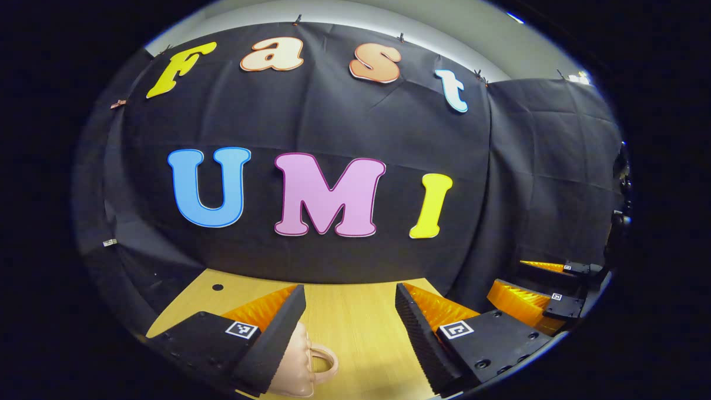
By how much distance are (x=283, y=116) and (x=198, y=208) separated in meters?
0.501

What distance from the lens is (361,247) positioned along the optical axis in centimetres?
71.0

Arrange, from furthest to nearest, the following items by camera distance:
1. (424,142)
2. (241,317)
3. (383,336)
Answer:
(424,142) → (383,336) → (241,317)

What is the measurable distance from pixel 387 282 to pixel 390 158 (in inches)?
24.43

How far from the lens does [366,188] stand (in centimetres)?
64.4

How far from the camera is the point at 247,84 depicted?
472mm

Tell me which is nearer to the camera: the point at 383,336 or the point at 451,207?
the point at 383,336

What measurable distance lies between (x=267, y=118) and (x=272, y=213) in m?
0.374

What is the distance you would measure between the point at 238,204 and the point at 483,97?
123.8 cm

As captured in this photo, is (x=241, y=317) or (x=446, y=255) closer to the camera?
(x=241, y=317)

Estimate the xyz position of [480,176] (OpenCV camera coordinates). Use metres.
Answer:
(0.587, -0.123, 0.739)

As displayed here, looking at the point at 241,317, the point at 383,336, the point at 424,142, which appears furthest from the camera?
the point at 424,142

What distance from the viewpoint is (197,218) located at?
53.8cm

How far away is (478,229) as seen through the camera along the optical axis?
2.705 feet

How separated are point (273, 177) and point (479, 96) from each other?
1.030 m

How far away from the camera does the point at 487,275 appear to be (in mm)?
768

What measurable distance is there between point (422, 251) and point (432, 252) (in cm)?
6.0

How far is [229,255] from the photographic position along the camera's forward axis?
2.077 feet

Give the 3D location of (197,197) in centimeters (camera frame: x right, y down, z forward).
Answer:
(-59.2, -1.1, 52.0)

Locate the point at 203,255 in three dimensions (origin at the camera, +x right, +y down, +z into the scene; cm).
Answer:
(-69.2, 29.0, 61.6)

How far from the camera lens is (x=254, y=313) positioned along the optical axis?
0.081 metres

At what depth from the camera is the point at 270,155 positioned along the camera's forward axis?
56.1cm

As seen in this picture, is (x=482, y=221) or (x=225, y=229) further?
(x=482, y=221)
